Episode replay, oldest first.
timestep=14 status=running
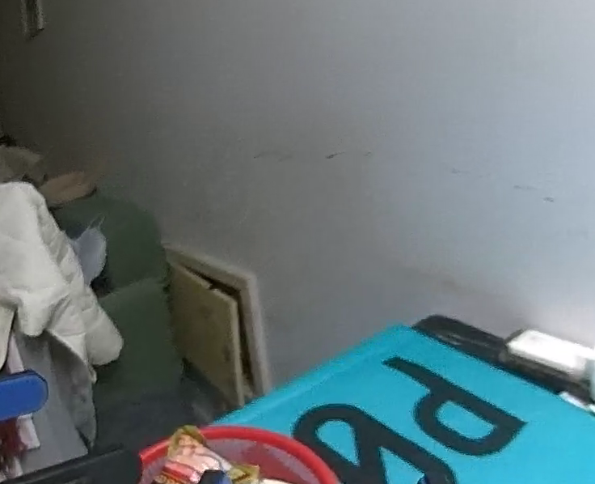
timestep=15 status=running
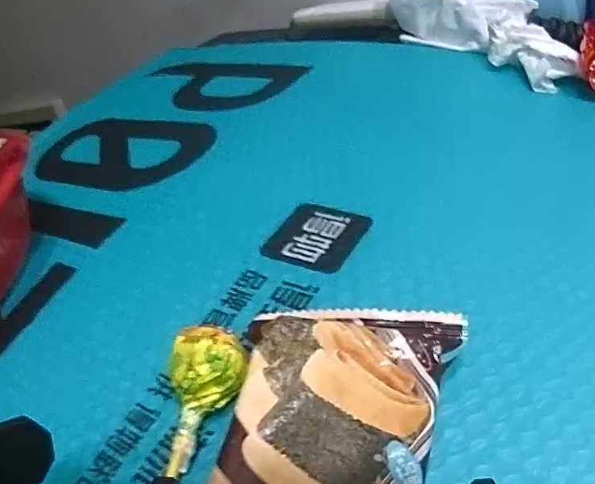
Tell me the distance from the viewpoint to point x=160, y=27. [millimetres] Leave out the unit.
623
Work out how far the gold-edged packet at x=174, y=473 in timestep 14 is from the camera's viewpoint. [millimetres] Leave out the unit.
315
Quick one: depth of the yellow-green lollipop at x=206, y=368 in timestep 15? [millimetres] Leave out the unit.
147
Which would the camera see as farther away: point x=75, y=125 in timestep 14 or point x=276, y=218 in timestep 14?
point x=75, y=125 in timestep 14
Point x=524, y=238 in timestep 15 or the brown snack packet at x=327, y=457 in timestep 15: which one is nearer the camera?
brown snack packet at x=327, y=457 in timestep 15
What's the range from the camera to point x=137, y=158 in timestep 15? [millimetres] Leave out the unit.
317
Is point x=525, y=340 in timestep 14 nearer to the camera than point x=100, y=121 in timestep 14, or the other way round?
point x=525, y=340 in timestep 14
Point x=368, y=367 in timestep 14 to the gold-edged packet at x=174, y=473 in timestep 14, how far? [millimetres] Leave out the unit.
275
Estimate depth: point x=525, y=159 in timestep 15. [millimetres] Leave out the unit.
231
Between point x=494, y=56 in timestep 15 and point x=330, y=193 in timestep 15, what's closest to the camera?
point x=330, y=193 in timestep 15
